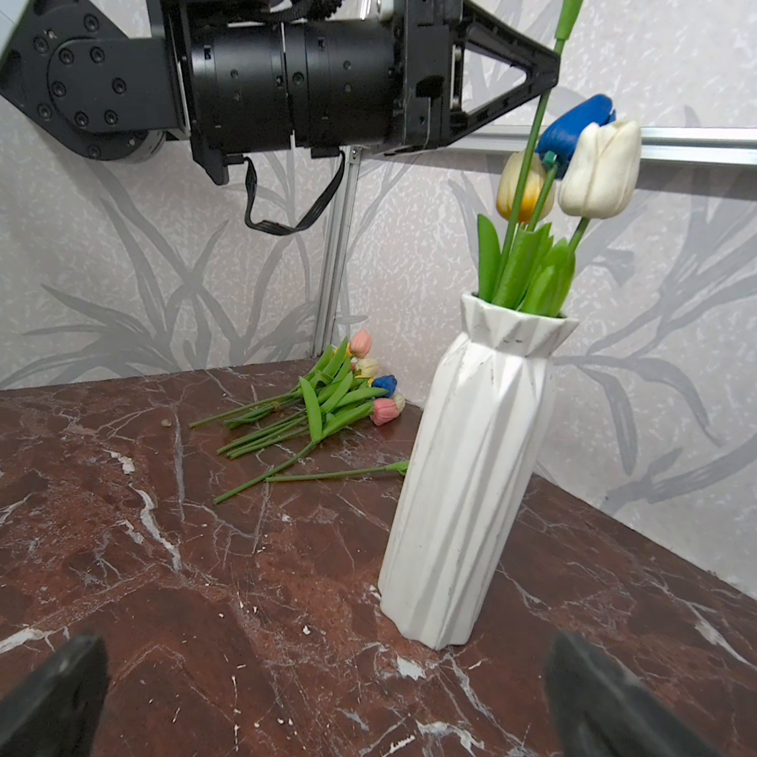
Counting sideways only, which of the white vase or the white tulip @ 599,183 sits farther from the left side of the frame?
the white tulip

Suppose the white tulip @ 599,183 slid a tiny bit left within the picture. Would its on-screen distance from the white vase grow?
no

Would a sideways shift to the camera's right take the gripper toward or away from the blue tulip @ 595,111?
toward

